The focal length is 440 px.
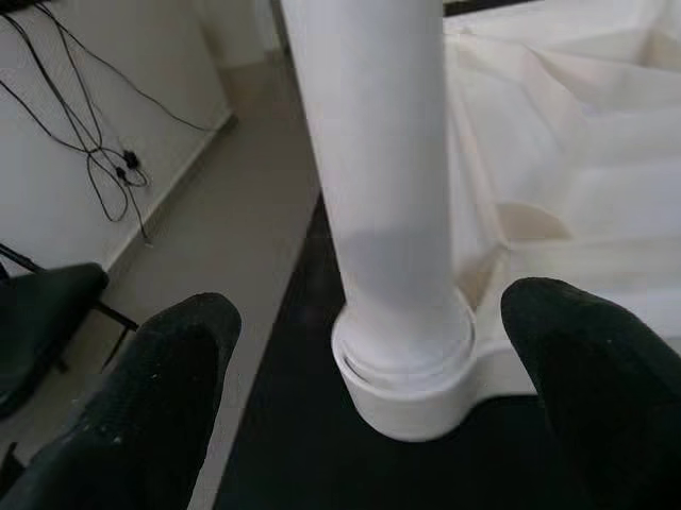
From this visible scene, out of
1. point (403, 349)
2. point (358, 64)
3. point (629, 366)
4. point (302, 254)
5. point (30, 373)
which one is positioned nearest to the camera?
point (629, 366)

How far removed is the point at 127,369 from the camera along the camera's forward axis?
0.067 m

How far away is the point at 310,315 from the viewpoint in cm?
26.3

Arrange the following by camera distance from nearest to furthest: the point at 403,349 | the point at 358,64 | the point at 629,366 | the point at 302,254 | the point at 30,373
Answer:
the point at 629,366 → the point at 358,64 → the point at 403,349 → the point at 302,254 → the point at 30,373

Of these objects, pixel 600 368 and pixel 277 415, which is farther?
pixel 277 415

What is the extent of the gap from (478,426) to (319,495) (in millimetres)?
76

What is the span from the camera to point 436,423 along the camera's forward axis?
19.1 centimetres

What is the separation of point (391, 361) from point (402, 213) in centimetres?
7.4

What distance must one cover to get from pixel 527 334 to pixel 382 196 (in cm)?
6.2

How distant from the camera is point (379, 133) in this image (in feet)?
0.403

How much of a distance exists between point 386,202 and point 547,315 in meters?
0.064

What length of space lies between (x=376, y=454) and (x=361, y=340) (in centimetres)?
5.4

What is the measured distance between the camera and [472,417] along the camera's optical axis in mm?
194

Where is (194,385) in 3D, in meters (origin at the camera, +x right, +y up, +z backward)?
(-0.027, -0.023, -0.077)

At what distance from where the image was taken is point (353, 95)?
11.7cm

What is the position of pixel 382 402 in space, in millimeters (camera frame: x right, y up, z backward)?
(16, -64, -186)

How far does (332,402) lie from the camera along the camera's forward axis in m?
0.216

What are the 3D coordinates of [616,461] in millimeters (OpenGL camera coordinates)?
(41, -31, -64)

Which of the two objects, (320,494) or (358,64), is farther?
(320,494)

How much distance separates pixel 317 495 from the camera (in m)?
0.186

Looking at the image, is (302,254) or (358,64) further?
(302,254)

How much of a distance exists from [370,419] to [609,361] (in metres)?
0.148

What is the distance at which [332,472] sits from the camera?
0.192m
